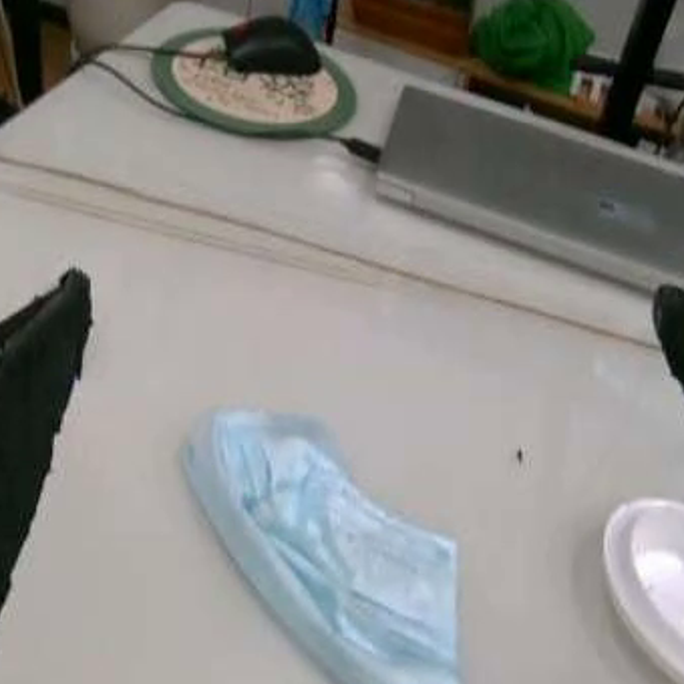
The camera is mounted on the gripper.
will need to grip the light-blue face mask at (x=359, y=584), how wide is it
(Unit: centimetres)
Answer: approx. 7.4 cm
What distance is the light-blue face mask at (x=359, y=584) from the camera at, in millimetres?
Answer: approx. 314 mm
